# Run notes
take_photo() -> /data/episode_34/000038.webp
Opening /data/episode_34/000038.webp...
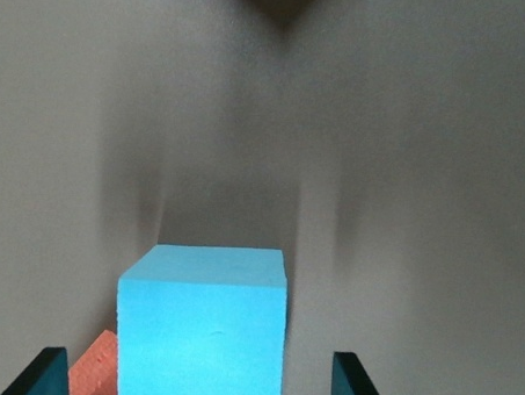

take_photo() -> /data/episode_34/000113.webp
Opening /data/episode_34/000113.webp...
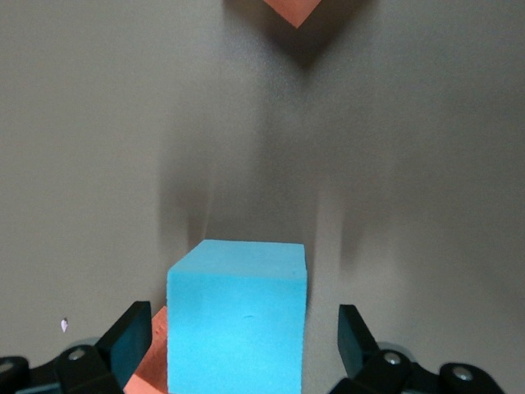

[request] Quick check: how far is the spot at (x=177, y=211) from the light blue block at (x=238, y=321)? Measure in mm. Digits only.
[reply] 86
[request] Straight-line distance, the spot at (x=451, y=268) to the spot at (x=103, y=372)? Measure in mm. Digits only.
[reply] 181
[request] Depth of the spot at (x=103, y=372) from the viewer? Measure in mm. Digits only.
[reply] 91
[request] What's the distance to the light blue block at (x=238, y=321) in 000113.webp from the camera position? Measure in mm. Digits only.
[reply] 138
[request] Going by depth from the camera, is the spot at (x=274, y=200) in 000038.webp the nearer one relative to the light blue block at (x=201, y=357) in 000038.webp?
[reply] No.
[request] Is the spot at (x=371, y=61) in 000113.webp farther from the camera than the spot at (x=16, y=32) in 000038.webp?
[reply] No.
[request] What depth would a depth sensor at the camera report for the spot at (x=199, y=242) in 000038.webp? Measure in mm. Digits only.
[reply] 218
